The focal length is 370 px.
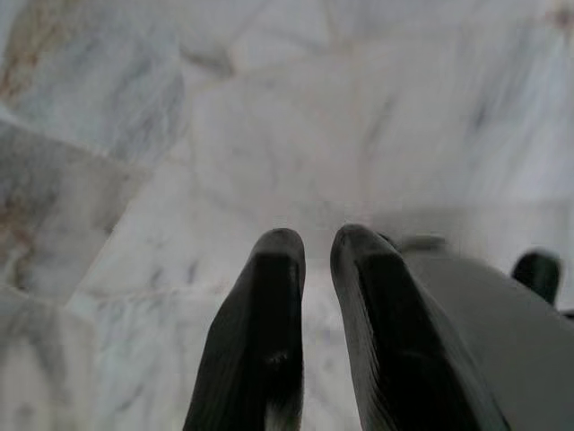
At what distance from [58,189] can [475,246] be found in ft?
2.775

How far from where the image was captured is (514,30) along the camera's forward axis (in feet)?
2.097

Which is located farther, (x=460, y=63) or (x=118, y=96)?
(x=118, y=96)

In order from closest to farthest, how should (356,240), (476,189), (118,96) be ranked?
1. (356,240)
2. (476,189)
3. (118,96)

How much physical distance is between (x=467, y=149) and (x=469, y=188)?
0.069 metres

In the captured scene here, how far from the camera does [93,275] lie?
0.750 m

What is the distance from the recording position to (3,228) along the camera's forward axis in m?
0.820

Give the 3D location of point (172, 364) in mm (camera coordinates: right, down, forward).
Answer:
(-230, 294, 712)

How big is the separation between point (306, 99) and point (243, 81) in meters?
0.127

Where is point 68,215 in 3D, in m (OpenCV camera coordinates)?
(-0.472, 0.004, 0.772)

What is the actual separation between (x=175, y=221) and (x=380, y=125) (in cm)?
42.8

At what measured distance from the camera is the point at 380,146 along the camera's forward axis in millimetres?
662

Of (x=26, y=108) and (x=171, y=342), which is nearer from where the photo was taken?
(x=171, y=342)

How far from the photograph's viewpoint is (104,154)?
29.38 inches

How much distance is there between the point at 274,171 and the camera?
2.248ft

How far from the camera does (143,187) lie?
2.368 feet

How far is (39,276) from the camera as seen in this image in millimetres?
792

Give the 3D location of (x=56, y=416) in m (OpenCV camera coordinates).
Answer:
(-0.508, 0.440, 0.790)

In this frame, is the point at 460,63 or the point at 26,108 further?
the point at 26,108

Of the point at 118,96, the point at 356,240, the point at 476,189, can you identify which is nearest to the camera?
the point at 356,240

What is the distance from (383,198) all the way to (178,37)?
0.511m

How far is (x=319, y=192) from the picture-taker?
67.4 cm

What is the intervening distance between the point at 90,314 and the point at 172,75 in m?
0.516
